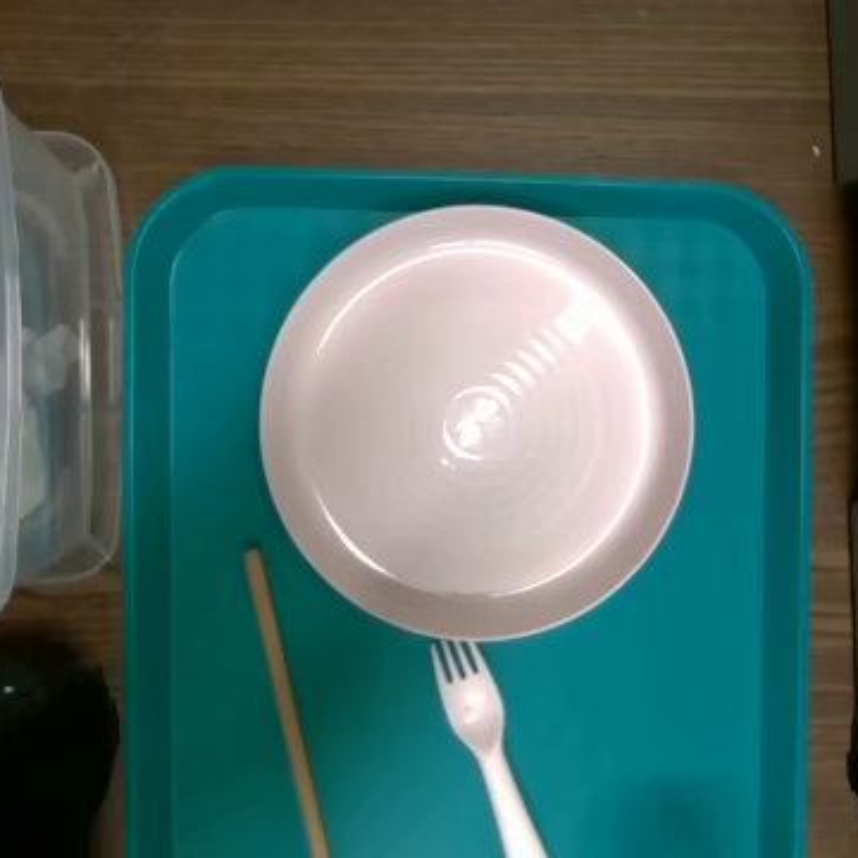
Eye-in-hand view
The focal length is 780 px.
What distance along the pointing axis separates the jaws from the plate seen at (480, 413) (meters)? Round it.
0.25 meters
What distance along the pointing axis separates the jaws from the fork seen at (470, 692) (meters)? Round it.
0.19 meters
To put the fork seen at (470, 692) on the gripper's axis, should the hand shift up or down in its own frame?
down
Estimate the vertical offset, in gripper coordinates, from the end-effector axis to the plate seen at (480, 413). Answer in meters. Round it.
0.07 meters down
